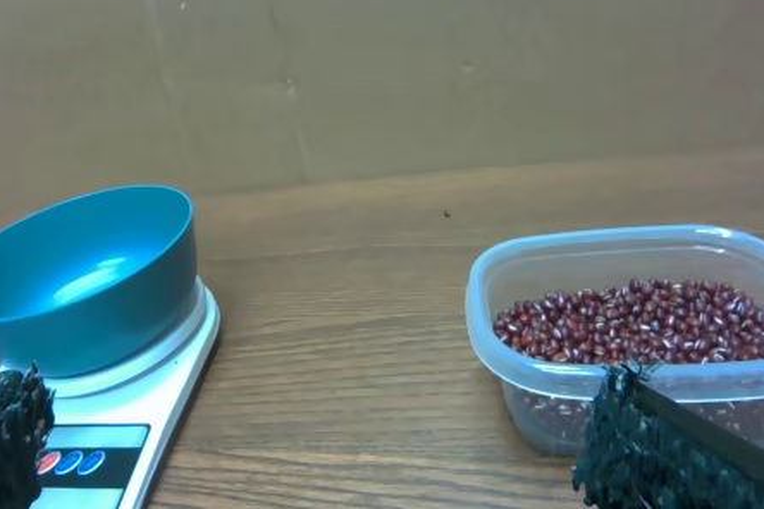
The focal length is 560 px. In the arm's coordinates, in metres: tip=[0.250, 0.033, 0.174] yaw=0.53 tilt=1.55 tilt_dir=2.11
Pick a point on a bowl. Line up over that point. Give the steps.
Bowl: at (81, 277)
Going straight down, the gripper lands: below the image
Gap right in the image ~ -0.224 m
Gap up in the image ~ 0.299 m
Image right, in the arm's axes = (cos(yaw), sin(yaw)) = (cos(0.53), sin(0.53)) = (0.863, 0.506)
Image up, in the arm's axes = (-sin(yaw), cos(yaw)) = (-0.506, 0.863)
Move = gap right * image right + gap up * image up = -0.224 * (0.863, 0.506) + 0.299 * (-0.506, 0.863) = (-0.345, 0.145) m
Goal = tip + move = (0.250, 0.033) + (-0.345, 0.145) = (-0.095, 0.178) m
Length of the move = sqrt((-0.345)**2 + 0.145**2) = 0.374 m
Lined up before moving (within 0.02 m)? 0.374 >= 0.02, so no
